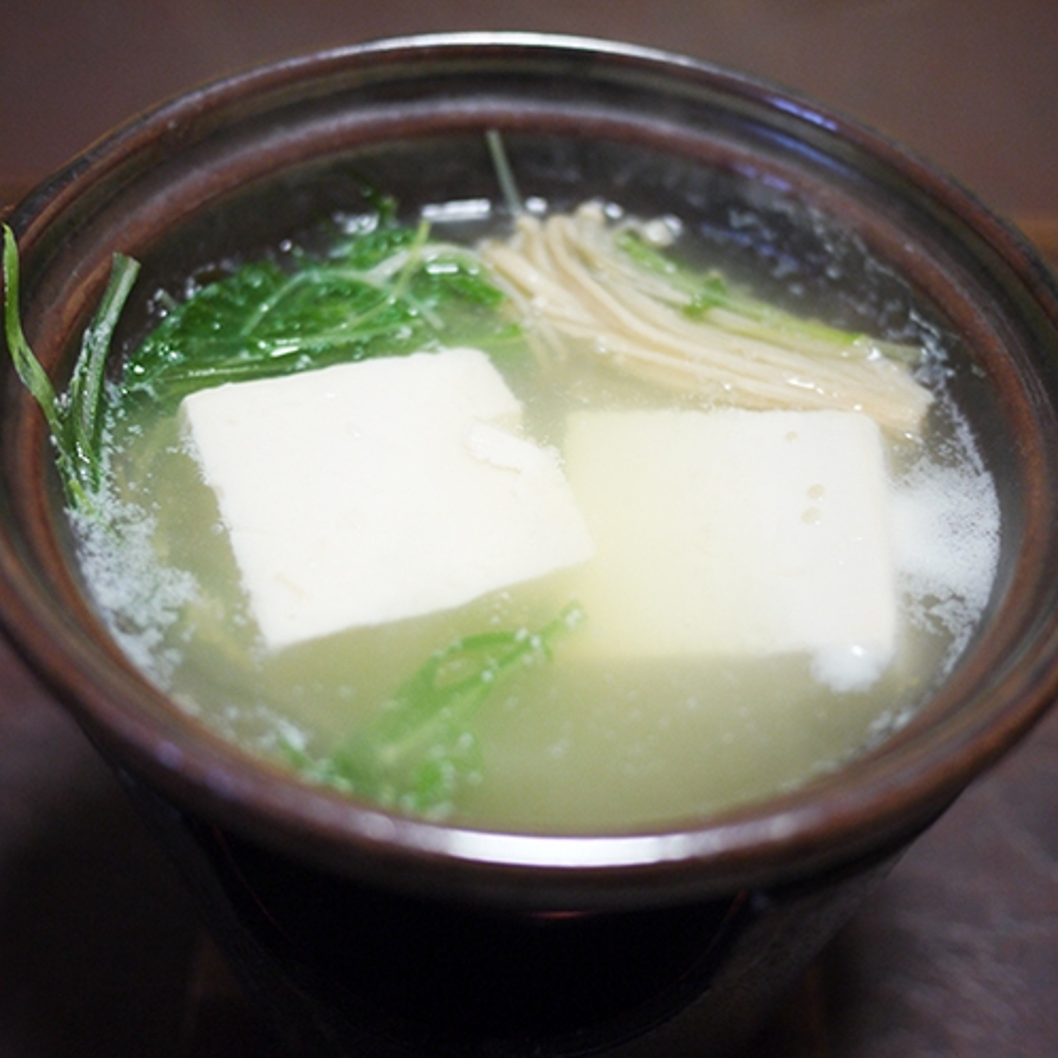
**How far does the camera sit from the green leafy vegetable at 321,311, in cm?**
Approximately 30.7 centimeters.

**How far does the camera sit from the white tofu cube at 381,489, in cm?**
Approximately 27.3 centimeters.

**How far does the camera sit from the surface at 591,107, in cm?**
Approximately 31.4 centimeters.

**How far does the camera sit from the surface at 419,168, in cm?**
Approximately 32.0 centimeters.

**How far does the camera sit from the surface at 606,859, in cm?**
Approximately 20.2 centimeters.

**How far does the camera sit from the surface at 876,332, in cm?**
Approximately 31.1 centimeters.

